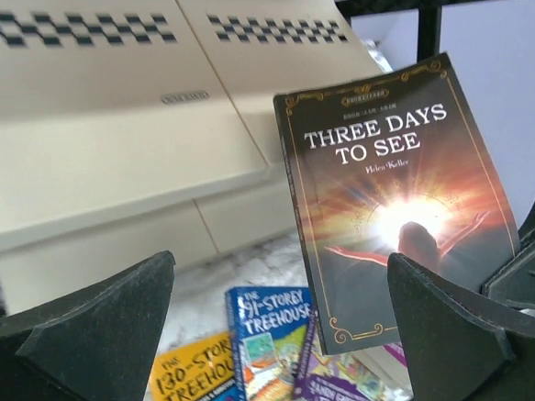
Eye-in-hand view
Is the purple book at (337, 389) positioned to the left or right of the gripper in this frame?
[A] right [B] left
A
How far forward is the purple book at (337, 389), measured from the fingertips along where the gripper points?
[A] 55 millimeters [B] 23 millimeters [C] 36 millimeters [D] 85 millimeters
C
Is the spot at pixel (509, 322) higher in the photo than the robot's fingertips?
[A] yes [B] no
B
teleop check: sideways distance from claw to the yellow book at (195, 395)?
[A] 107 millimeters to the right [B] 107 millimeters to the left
B
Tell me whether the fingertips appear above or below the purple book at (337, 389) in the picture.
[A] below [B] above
B
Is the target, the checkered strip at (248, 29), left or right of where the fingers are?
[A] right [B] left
B
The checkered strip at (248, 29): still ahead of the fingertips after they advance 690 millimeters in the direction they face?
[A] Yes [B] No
B
